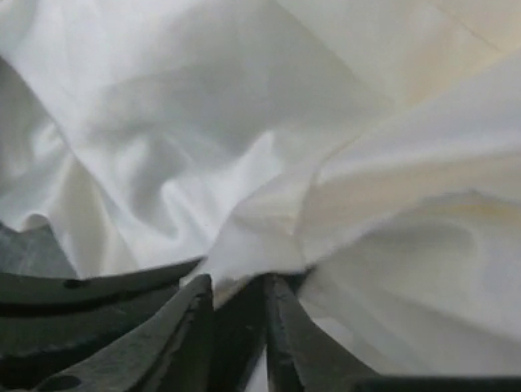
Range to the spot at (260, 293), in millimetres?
168 mm or so.
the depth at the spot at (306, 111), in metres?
Its depth is about 0.264 m.
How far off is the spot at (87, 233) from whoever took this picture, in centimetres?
41.6 cm or so.
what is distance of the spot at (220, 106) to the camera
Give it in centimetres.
That's 27.1 cm.
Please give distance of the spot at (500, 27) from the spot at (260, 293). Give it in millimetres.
roughly 132 mm
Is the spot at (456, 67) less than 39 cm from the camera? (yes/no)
yes
